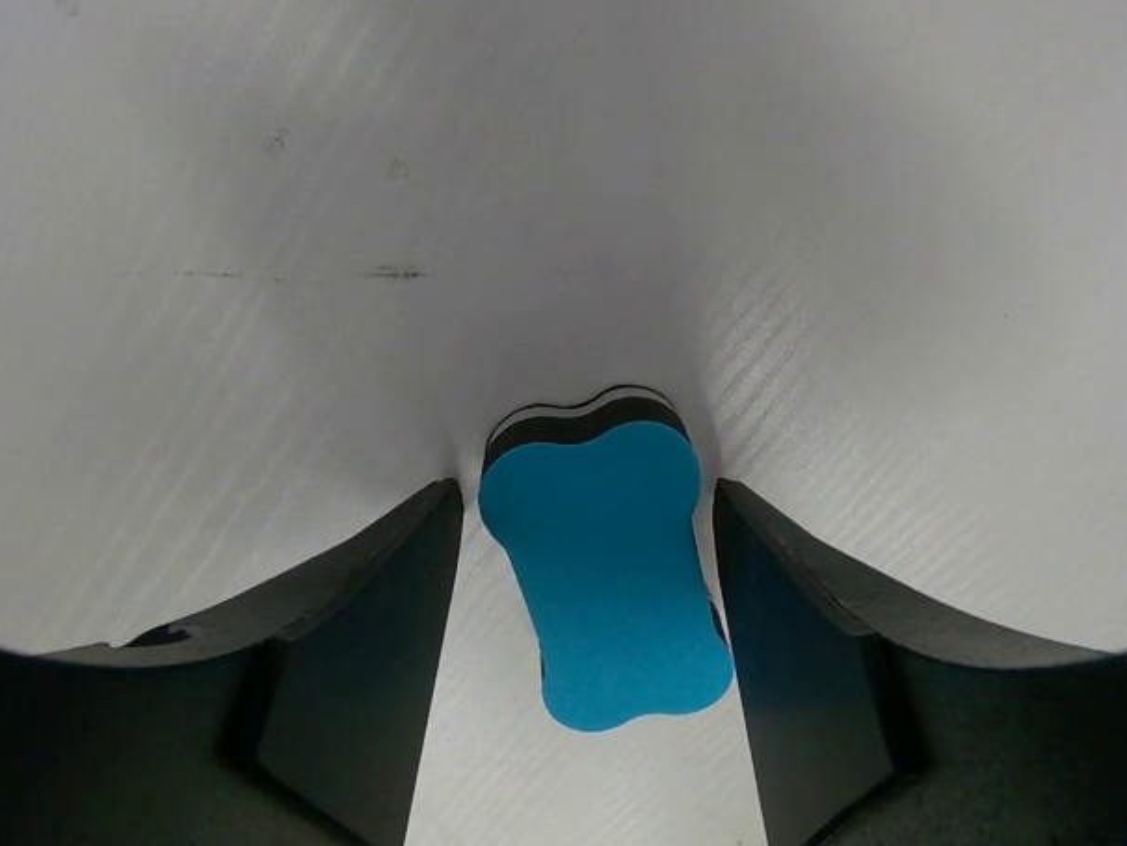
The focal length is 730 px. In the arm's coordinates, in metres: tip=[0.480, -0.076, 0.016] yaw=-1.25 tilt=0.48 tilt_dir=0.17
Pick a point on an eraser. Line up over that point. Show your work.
Eraser: at (607, 568)
Spot straight below the gripper: (583, 495)
Offset right in the image ≈ 0.004 m
Offset up in the image ≈ -0.008 m
Image right, in the arm's axes = (cos(yaw), sin(yaw)) = (cos(-1.25), sin(-1.25)) = (0.315, -0.949)
Image up, in the arm's axes = (-sin(yaw), cos(yaw)) = (0.949, 0.315)
Move = offset right · image right + offset up · image up = 0.004 · (0.315, -0.949) + (-0.008) · (0.949, 0.315) = (-0.006, -0.006) m
New position = tip + move = (0.480, -0.076) + (-0.006, -0.006) = (0.474, -0.082) m
Distance to move = √((-0.006)² + (-0.006)²) = 0.008 m
Lined up to begin with (within 0.02 m)? 0.008 < 0.02, so yes
